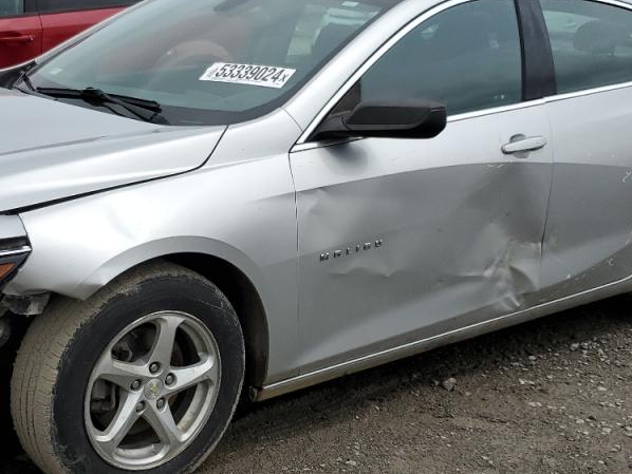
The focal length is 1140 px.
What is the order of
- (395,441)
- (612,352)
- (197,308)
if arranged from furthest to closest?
1. (612,352)
2. (395,441)
3. (197,308)

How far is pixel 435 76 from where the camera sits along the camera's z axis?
4.27m

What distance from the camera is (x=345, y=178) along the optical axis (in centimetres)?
383

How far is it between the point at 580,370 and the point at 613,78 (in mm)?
1264

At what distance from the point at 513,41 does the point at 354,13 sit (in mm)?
745

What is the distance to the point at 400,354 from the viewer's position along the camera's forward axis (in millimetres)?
4228

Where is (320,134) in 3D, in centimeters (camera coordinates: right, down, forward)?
(1, -34, 380)

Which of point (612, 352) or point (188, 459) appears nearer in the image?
point (188, 459)

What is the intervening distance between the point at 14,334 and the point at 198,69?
1.25m

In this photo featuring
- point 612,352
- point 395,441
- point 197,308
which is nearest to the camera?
point 197,308

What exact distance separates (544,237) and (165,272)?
1812 millimetres

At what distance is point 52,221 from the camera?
10.4 feet

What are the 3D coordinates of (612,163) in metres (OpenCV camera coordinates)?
(1.23, -0.31, 4.83)

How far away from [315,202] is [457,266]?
77 centimetres

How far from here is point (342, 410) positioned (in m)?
4.39

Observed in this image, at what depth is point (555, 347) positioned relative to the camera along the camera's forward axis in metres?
5.25

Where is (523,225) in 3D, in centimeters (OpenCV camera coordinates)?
(80, -4, 449)

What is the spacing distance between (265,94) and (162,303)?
884mm

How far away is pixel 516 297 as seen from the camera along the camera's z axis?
4569 mm

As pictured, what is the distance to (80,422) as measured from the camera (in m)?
3.29

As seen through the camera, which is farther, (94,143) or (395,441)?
(395,441)

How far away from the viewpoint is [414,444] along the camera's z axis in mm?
4136

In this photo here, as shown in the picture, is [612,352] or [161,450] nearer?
[161,450]
